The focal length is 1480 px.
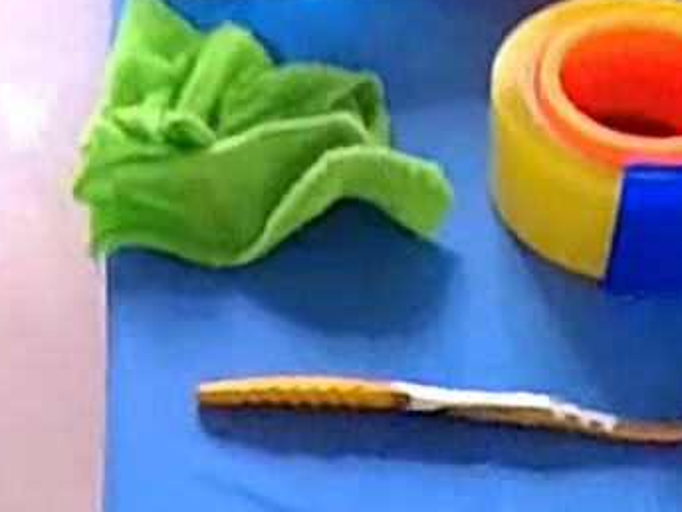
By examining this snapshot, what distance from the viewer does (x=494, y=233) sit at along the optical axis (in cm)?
52.4

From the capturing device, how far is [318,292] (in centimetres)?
50.6

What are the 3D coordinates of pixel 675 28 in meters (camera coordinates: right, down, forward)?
(0.118, -0.080, 0.518)

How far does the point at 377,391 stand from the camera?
0.47 meters

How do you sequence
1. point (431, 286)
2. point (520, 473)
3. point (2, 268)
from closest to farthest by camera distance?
point (520, 473) → point (431, 286) → point (2, 268)

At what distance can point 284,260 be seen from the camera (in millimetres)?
516

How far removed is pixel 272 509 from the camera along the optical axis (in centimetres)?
45.0

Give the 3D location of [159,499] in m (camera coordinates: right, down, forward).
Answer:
(-0.055, 0.074, 0.455)

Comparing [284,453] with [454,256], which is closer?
[284,453]

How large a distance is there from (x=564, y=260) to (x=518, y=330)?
3.4 centimetres

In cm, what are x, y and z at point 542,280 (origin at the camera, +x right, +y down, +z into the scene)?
(7.0, 0.9, 51.0)

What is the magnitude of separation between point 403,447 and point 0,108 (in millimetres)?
1112

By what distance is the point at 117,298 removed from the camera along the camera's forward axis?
0.50 m

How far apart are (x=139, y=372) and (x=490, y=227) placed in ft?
0.44

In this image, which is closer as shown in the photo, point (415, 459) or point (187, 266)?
point (415, 459)

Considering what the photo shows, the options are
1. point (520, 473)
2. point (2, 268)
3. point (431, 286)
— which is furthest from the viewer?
point (2, 268)

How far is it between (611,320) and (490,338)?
0.134 ft

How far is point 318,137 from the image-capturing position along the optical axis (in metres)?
0.52

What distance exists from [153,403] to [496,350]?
11.3 centimetres

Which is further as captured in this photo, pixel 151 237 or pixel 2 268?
pixel 2 268

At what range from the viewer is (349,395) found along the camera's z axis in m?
0.47

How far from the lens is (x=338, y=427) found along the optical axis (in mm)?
467

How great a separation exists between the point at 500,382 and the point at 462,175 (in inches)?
3.52
